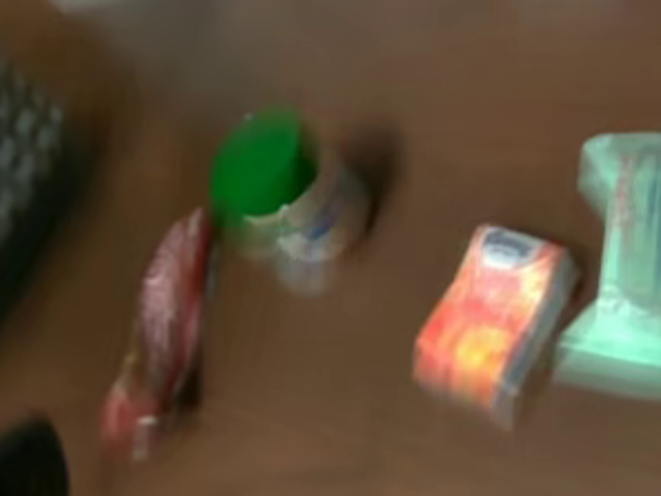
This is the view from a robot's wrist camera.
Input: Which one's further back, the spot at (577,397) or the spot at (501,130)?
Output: spot at (501,130)
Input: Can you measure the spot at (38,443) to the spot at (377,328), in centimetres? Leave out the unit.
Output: 32.2
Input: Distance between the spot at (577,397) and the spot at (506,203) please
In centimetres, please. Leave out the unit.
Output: 12.0
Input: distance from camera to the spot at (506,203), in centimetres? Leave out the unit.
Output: 39.8
